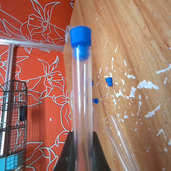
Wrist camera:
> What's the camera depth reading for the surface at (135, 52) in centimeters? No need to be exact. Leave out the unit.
19
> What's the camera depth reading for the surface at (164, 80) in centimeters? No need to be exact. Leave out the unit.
15
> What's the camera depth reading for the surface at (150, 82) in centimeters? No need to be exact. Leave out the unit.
17
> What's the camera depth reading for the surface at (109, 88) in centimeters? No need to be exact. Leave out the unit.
27
